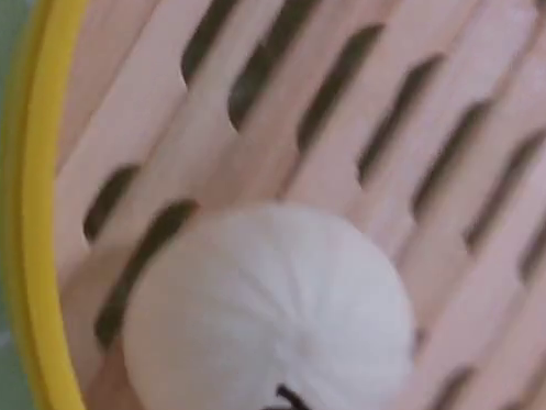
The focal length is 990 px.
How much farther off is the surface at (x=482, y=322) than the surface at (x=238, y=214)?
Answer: Around 33 mm.
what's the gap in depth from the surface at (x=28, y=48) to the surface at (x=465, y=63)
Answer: Around 42 mm.
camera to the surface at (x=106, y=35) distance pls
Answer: Around 175 mm.
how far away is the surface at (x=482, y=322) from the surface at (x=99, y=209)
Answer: Around 79 mm.
